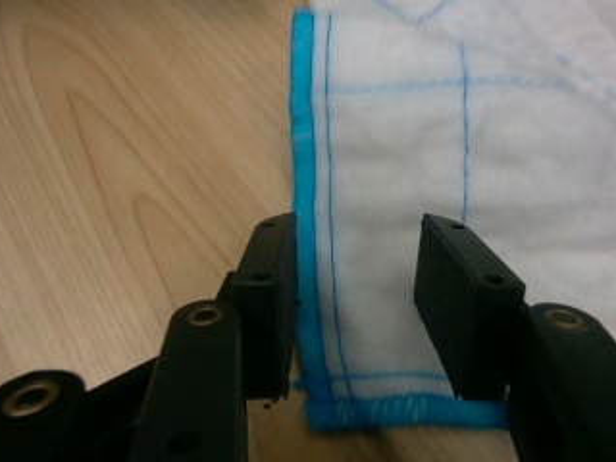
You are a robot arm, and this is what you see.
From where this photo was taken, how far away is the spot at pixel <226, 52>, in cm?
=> approximately 15.5 cm
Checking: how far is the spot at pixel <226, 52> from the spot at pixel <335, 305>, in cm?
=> approximately 10.3 cm
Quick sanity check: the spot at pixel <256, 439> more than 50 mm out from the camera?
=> yes
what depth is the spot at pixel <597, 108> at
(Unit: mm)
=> approximately 147 mm
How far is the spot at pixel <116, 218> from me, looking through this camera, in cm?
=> approximately 12.4 cm
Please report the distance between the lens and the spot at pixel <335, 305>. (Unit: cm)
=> approximately 11.4 cm
